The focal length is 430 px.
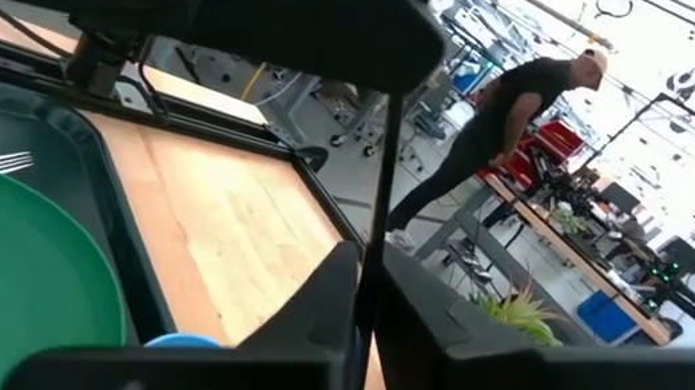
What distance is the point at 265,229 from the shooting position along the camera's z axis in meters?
0.558

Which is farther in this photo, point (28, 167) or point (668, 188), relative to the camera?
point (668, 188)

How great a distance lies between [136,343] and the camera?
0.320 meters

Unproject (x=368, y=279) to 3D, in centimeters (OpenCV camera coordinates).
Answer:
(0.4, 1.8, 9.5)

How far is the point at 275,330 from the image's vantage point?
0.203 ft

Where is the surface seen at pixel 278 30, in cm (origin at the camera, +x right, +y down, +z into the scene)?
(-1.0, -2.4, 6.3)

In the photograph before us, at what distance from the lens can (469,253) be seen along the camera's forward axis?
2859 mm

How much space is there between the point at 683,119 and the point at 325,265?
3.965m

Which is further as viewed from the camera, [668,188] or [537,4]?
[537,4]

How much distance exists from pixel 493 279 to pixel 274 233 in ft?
8.070

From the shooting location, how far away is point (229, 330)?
1.301ft

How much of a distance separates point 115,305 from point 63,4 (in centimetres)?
28.3

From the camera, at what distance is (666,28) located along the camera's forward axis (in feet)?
11.403

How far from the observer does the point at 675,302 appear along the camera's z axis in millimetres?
2443

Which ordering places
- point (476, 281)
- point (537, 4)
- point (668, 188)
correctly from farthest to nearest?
point (537, 4), point (668, 188), point (476, 281)

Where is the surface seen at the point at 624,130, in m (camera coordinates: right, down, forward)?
(2.134, -0.503, 3.464)

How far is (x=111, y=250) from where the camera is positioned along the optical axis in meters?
0.365

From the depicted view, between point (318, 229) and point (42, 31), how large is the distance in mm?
458

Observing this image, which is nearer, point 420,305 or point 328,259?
point 420,305

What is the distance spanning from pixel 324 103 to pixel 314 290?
403.6 centimetres

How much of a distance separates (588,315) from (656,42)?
2.341 m

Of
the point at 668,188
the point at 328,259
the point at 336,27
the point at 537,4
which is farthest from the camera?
the point at 537,4

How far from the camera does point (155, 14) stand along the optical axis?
59mm
